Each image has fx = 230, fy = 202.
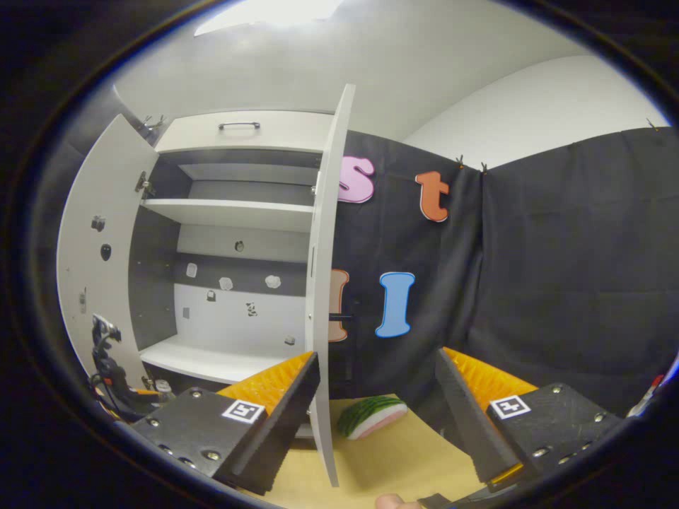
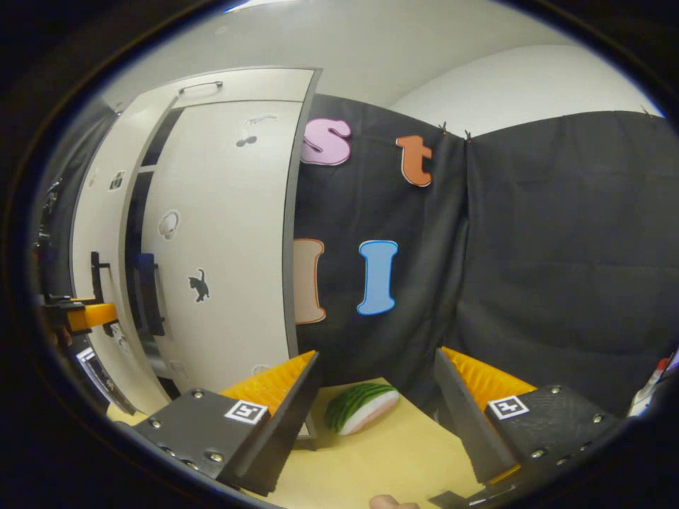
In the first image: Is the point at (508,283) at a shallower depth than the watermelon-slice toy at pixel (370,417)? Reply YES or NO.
NO
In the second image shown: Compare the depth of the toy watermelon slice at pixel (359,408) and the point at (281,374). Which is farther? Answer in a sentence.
Given the toy watermelon slice at pixel (359,408) and the point at (281,374), the farther one from the lens is the toy watermelon slice at pixel (359,408).
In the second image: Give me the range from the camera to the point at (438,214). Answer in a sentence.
The estimated depth of the point at (438,214) from the camera is 848 millimeters.
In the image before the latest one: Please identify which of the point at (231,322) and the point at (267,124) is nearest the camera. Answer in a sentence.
Weighing the point at (231,322) against the point at (267,124) for camera distance, the nearer is the point at (267,124).
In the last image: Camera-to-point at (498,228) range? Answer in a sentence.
From where the picture was taken, the point at (498,228) is about 739 millimeters away.
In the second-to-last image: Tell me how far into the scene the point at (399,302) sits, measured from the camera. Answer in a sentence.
Relative to the camera, the point at (399,302) sits at a depth of 884 millimeters.
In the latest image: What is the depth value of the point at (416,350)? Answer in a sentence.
The point at (416,350) sits 918 millimeters from the camera.
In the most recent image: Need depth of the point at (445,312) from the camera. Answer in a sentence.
In camera coordinates, the point at (445,312) has a depth of 914 millimeters.
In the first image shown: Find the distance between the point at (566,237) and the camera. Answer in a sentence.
The distance between the lens and the point at (566,237) is 502 millimeters.
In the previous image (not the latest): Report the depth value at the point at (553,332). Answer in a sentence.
The depth of the point at (553,332) is 499 millimeters.
